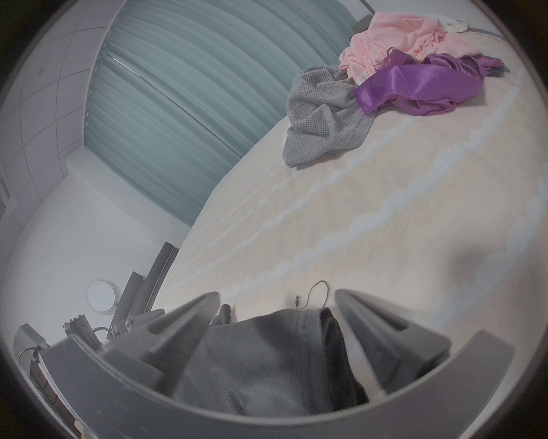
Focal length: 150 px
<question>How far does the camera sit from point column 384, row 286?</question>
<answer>7 cm</answer>
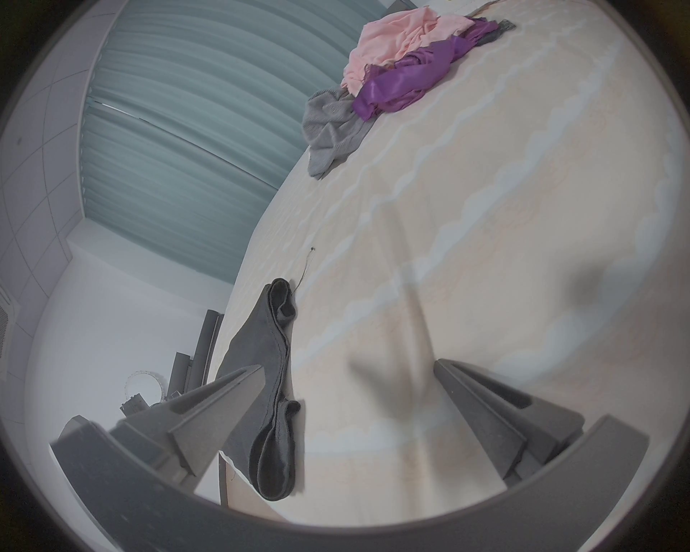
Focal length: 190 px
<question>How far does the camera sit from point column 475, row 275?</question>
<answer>8 cm</answer>
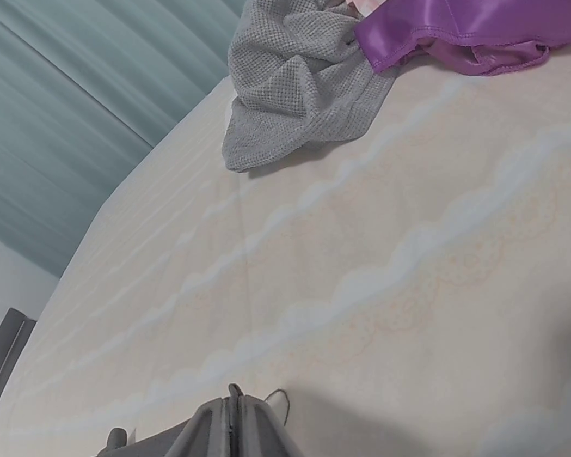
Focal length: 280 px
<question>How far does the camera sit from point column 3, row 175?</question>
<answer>131 cm</answer>
